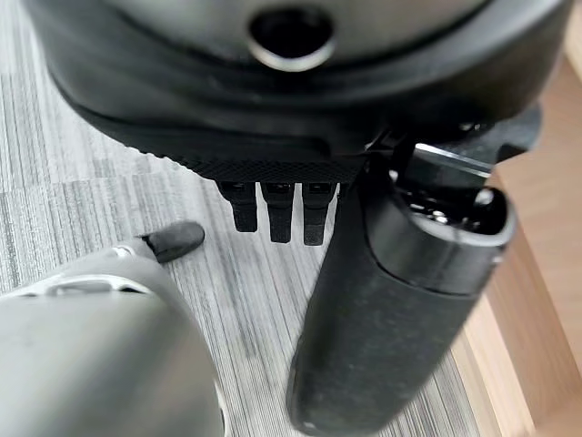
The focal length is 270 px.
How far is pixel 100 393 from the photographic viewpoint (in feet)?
0.455

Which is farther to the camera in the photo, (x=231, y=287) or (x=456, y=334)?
(x=231, y=287)

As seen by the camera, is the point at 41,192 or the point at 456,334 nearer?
the point at 456,334

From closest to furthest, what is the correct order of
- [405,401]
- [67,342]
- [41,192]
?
1. [405,401]
2. [67,342]
3. [41,192]

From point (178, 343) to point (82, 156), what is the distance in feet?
1.985

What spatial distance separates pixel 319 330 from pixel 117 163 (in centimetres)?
65.7

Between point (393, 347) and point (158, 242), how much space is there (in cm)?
56.2

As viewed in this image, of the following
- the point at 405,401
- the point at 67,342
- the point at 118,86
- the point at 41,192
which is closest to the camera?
the point at 118,86

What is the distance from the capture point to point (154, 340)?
129mm

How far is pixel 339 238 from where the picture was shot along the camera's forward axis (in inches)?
2.62

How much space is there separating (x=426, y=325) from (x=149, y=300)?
0.463 ft

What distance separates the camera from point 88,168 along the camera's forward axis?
55.4 centimetres

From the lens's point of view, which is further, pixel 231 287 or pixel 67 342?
pixel 231 287

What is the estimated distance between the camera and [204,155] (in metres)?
0.063

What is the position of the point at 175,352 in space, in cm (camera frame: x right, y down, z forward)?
(-6.3, 6.1, 13.6)

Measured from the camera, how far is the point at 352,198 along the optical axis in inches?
2.55

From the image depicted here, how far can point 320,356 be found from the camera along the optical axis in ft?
0.252

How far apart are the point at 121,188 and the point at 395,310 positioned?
64.1 centimetres

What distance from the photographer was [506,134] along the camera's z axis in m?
0.054

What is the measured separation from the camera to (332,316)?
0.229ft

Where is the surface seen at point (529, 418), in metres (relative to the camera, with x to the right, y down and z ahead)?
(0.491, 0.410, 0.588)

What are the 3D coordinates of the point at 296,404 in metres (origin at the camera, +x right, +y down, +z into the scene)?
(-0.002, 0.057, 0.089)

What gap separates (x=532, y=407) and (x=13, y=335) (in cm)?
86.9
